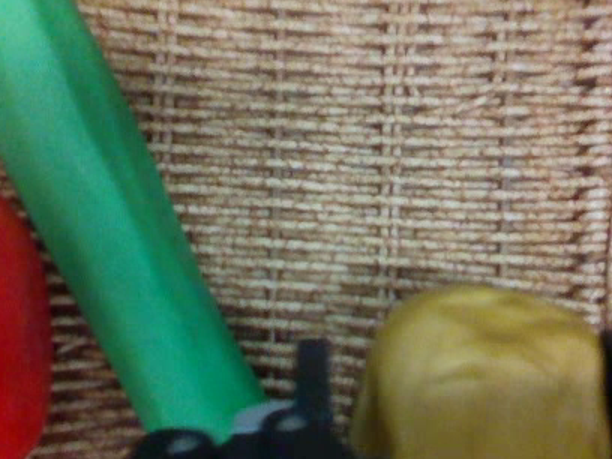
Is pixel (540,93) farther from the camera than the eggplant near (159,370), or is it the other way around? no eggplant in view
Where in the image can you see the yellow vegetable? (483,396)
